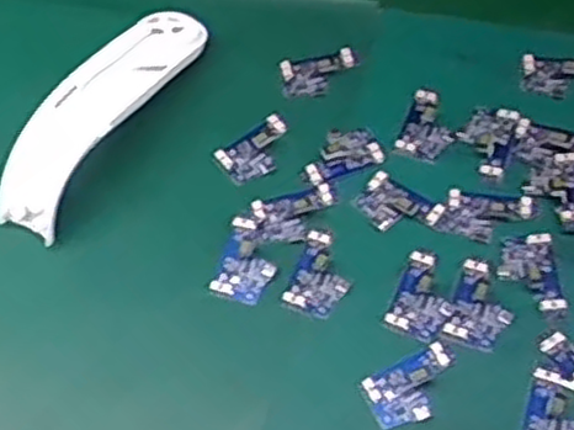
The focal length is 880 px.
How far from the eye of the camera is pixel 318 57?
644 millimetres

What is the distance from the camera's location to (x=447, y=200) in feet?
1.880

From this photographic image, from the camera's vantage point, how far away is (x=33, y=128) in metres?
0.583

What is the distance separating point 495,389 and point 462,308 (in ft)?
0.173

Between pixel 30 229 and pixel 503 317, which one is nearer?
pixel 503 317

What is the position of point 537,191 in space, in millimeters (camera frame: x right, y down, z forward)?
(163, -15, 572)

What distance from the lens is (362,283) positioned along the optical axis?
54.9cm

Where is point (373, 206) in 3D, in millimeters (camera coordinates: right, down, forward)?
(57, -6, 579)

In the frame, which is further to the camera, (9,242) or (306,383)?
(9,242)

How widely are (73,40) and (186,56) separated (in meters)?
0.111

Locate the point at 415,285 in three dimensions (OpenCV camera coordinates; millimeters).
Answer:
(80, 43, 545)

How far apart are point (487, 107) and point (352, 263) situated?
0.496ft

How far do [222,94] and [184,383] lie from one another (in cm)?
21.8

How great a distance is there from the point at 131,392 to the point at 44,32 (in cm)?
31.2

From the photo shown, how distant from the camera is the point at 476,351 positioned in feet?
1.708

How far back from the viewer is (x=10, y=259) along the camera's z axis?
1.904 ft

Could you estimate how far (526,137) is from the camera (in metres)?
0.591

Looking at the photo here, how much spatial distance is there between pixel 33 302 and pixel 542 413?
1.024 ft

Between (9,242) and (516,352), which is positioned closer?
(516,352)

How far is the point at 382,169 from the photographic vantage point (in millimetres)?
591

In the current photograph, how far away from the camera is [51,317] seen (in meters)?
0.544
